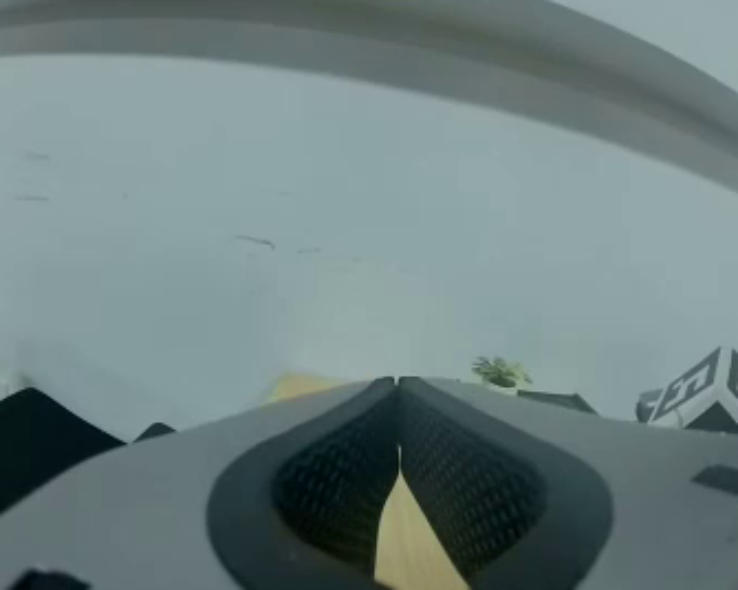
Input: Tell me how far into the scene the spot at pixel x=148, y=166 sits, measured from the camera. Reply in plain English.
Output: The distance between the lens and the spot at pixel x=148, y=166 is 61.5 centimeters.
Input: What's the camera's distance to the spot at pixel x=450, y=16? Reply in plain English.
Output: The z-distance from the camera to the spot at pixel x=450, y=16 is 50.3 centimeters.
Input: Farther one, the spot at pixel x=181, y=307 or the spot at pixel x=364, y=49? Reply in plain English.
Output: When the spot at pixel x=181, y=307 and the spot at pixel x=364, y=49 are compared by camera distance, the farther is the spot at pixel x=181, y=307.
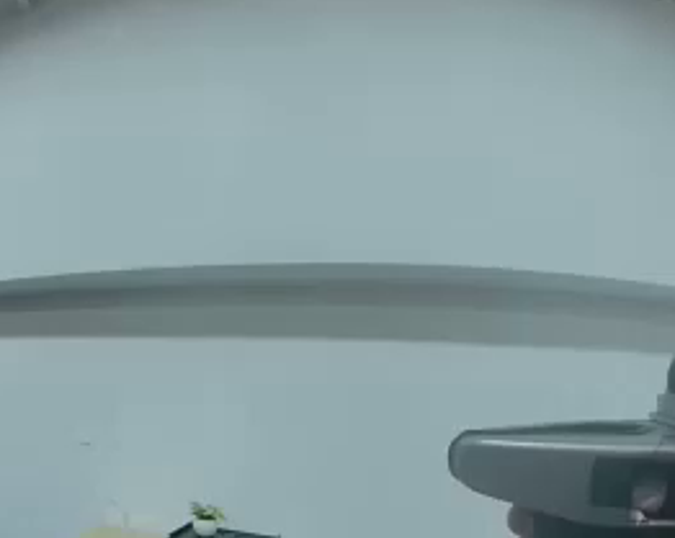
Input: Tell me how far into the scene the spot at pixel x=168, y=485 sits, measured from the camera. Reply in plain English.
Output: The distance between the lens and the spot at pixel x=168, y=485 is 92.4 centimeters.
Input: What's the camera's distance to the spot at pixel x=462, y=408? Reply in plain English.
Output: The z-distance from the camera to the spot at pixel x=462, y=408 is 104.8 centimeters.
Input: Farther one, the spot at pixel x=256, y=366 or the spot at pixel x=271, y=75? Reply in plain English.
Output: When the spot at pixel x=256, y=366 and the spot at pixel x=271, y=75 are compared by camera distance, the farther is the spot at pixel x=271, y=75.
